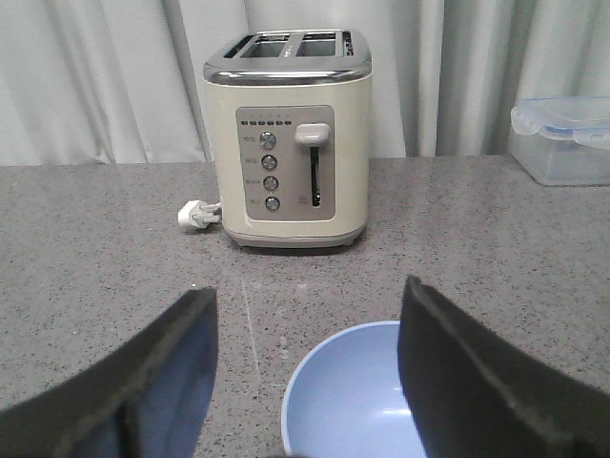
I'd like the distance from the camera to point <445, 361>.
9.1 cm
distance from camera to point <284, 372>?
34.0 cm
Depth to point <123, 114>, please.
66.6 cm
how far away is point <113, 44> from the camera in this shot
61.6 cm
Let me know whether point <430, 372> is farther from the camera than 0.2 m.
no
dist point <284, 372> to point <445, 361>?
26.8 cm
